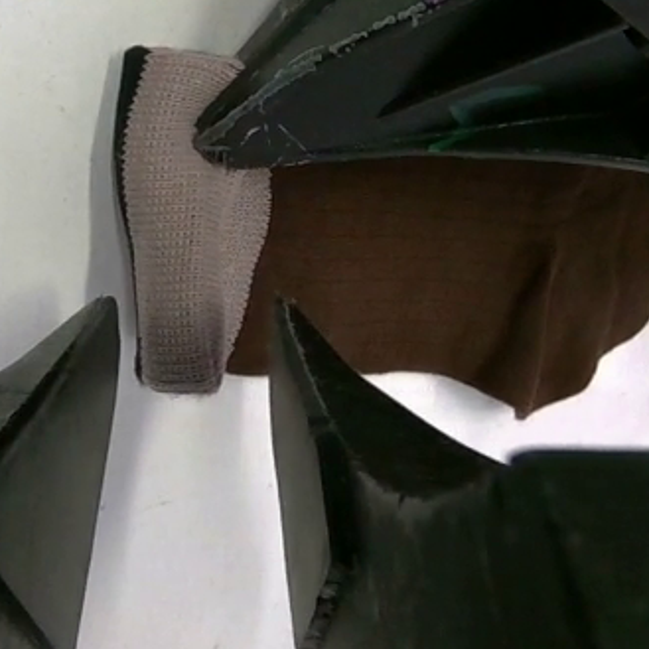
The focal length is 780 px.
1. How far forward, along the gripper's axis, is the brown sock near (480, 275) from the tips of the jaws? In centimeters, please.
4.6 cm
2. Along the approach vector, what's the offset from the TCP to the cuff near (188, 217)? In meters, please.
0.022 m
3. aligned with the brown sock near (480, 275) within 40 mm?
No
